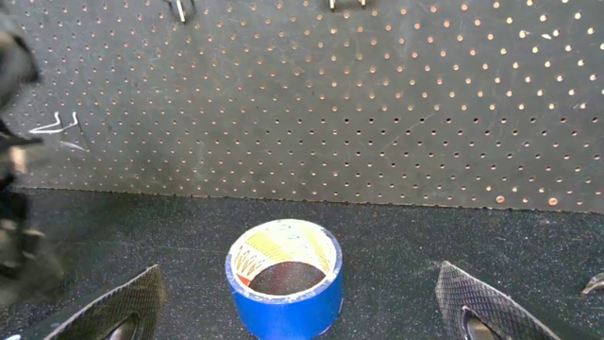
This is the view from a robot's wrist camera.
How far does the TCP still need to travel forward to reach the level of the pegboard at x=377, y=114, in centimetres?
24.1 centimetres

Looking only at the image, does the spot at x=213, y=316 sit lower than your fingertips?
yes

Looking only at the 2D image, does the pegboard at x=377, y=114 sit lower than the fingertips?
no

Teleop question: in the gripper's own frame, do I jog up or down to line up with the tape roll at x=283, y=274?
down

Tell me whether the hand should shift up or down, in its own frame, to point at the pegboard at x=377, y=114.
down

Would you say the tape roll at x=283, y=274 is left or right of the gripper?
left

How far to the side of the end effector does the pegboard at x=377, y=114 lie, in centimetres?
7.5 centimetres to the right

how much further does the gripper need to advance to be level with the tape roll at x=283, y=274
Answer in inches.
5.4 inches

